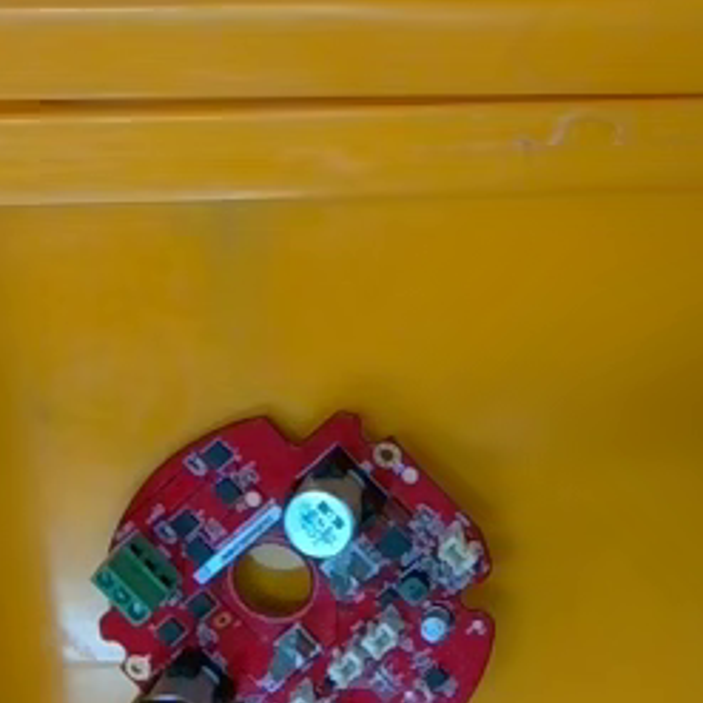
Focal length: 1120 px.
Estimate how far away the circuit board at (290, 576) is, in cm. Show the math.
Physical span ≈ 9.1 cm
Endpoints: (144, 486), (473, 689)
Span in pixels = √((473 - 144)² + (689 - 486)²) = 387 px
Distance = focal length × physical span / span in pixels = 1120 × 9.1 / 387 = 26.3 cm
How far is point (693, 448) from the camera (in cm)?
26.2
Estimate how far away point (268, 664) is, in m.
0.263
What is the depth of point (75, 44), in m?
0.167
